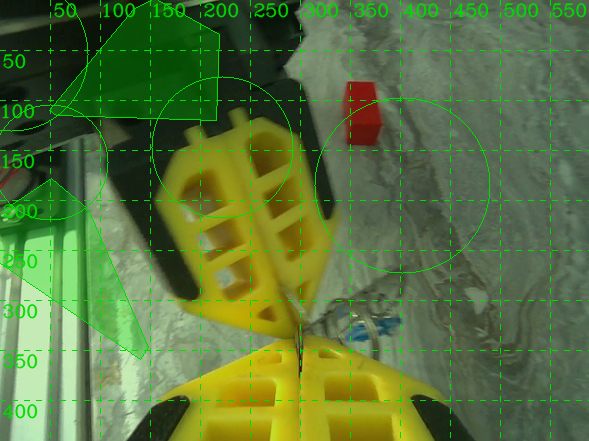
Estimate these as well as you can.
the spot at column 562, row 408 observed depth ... 24.8 cm
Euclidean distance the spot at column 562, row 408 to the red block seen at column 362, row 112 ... 28.0 cm
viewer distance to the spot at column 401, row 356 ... 26.0 cm
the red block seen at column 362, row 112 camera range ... 34.1 cm
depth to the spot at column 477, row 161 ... 35.6 cm
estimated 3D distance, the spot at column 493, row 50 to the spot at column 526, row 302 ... 33.1 cm
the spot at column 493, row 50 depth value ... 44.8 cm
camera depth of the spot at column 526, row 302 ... 28.5 cm
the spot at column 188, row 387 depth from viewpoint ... 6.8 cm
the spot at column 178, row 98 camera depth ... 7.9 cm
